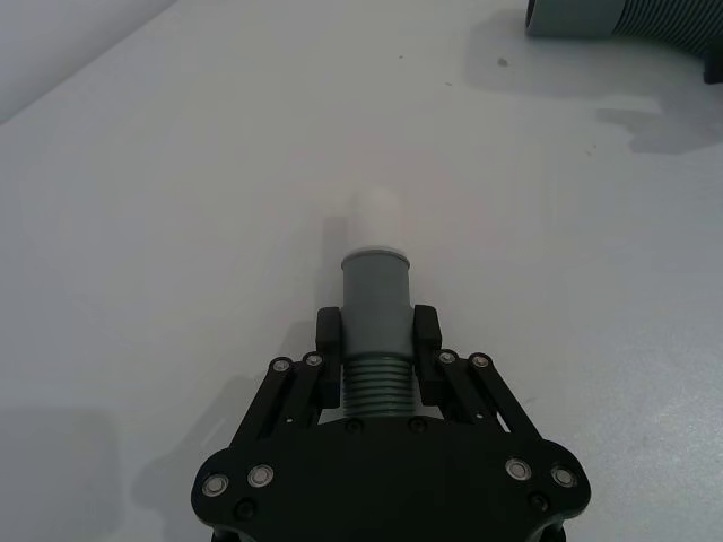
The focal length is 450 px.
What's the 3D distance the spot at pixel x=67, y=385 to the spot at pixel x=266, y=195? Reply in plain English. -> Roughly 11.6 centimeters.
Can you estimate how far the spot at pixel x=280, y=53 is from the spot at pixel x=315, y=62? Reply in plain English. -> roughly 2.5 centimeters
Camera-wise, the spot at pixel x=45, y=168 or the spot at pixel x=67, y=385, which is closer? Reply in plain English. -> The nearer one is the spot at pixel x=67, y=385.
